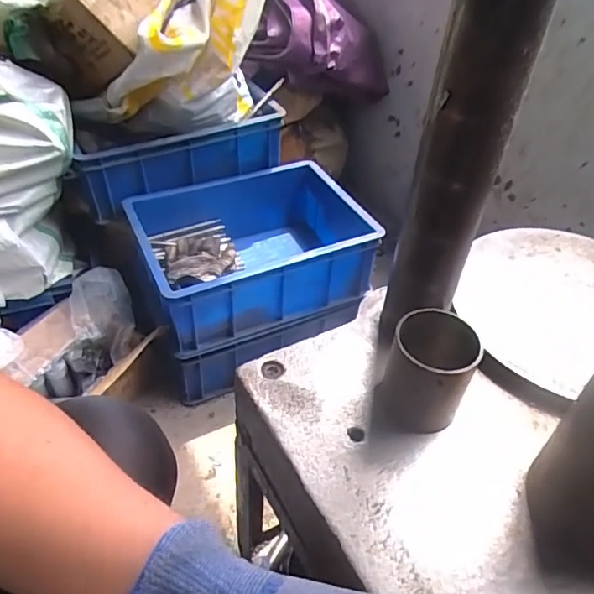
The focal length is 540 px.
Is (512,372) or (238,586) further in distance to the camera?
(512,372)

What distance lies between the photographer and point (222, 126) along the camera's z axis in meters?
1.034

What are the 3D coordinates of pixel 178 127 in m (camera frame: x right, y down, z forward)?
(-0.226, -0.324, 1.023)

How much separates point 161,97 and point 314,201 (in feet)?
1.164

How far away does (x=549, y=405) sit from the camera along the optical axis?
48.5 centimetres

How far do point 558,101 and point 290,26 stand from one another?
538 mm

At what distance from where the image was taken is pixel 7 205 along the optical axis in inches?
34.79

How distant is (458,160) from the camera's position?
1.359ft

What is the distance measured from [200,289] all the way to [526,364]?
499 millimetres

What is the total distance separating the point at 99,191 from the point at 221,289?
1.050 feet

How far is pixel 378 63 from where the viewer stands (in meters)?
1.228

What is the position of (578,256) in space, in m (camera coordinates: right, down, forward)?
(0.331, -0.048, 0.632)

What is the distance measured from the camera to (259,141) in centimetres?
106.0

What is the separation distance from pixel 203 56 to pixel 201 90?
0.077 m

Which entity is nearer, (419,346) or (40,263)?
(419,346)

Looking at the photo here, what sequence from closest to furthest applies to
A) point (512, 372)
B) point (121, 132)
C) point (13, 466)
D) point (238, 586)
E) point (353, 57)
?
point (238, 586), point (13, 466), point (512, 372), point (121, 132), point (353, 57)

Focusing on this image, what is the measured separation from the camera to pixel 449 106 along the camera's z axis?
39.1 centimetres

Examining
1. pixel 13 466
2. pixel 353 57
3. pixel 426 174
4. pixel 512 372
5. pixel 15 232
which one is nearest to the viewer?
pixel 13 466

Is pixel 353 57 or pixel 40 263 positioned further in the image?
pixel 353 57

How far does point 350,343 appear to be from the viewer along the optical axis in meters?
0.543

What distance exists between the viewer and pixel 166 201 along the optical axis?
1.043 metres

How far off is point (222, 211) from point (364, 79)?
488 millimetres

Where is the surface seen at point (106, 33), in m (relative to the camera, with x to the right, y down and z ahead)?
(-0.312, -0.431, 0.880)
